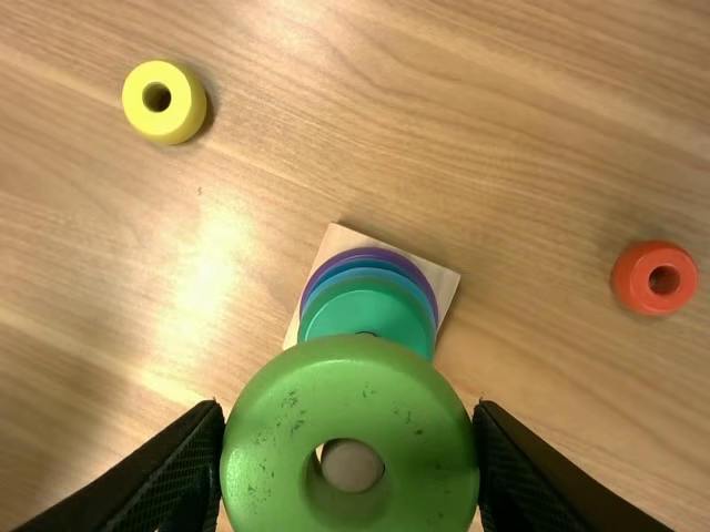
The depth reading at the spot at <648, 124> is 25.2 centimeters.
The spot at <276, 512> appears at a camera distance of 8.2 centimeters.
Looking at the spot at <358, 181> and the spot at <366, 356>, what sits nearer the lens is the spot at <366, 356>.
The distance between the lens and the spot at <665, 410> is 27.1 centimeters.
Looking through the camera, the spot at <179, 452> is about 7.1 centimeters away.
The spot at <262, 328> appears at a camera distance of 28.3 centimeters.
